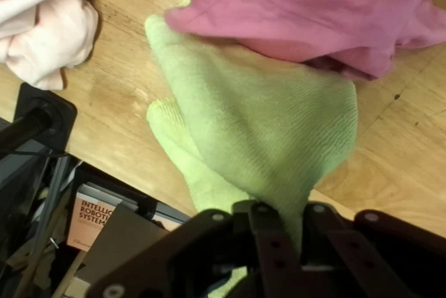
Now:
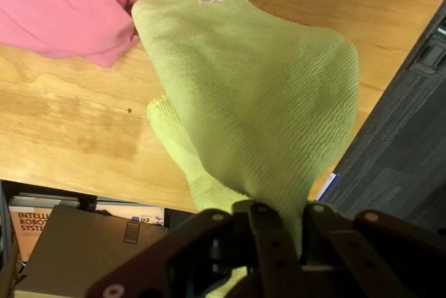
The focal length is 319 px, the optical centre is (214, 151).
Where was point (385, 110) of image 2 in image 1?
hidden
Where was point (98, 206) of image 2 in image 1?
[155, 216]
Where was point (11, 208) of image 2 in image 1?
[78, 194]
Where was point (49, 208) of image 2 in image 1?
[112, 205]
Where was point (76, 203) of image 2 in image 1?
[135, 207]
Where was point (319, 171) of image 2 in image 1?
moved
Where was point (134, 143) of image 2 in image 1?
hidden
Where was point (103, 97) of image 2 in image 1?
hidden
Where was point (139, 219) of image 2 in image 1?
hidden
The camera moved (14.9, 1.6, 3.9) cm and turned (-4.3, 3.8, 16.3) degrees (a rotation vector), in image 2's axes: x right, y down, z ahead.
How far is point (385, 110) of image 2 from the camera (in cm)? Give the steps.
In image 1: hidden, so can't triangulate
Depth by eye ≈ 143.0 cm
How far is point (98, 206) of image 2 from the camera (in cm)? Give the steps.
In image 1: (155, 216)
Lens distortion: small
Without the rotation = (155, 216) rotated by (4.3, -3.8, -16.3) degrees = (151, 209)
Shift in x = 151 - 98 = 53 px
Pixels from centre = 151 - 214 = -63 px
Depth = (focal length · move right - pixels from centre · move ahead) / shift = (319 · 14.9 - (-63) · 3.9) / 53 = (4753.1 - (-245.7)) / 53 = 4998.8 / 53 = 94.3 cm
